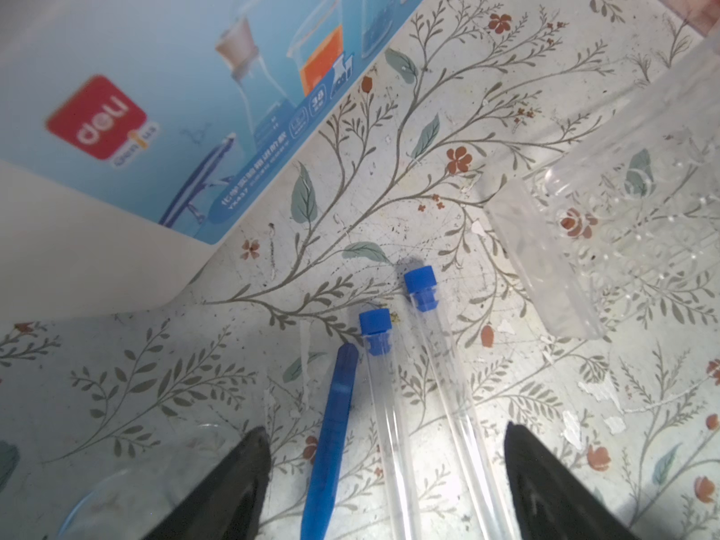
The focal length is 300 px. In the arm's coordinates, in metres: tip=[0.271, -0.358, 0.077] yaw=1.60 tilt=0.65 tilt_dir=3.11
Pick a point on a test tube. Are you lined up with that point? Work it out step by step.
Test tube: at (376, 325)
Going straight down, the gripper lands at: (379, 400)
Error right in the picture ≈ -0.002 m
Error up in the picture ≈ 0.035 m
Picture right, in the arm's axes = (cos(yaw), sin(yaw)) = (cos(1.60), sin(1.60)) = (-0.029, 1.000)
Picture up, in the arm's axes = (-sin(yaw), cos(yaw)) = (-1.000, -0.029)
Move = error right × picture right + error up × picture up = -0.002 × (-0.029, 1.000) + 0.035 × (-1.000, -0.029) = (-0.035, -0.003) m
Goal = tip + move = (0.271, -0.358) + (-0.035, -0.003) = (0.236, -0.361) m
Length of the move = √((-0.035)² + (-0.003)²) = 0.035 m
Lined up (within 0.02 m)? 0.035 ≥ 0.02, so no
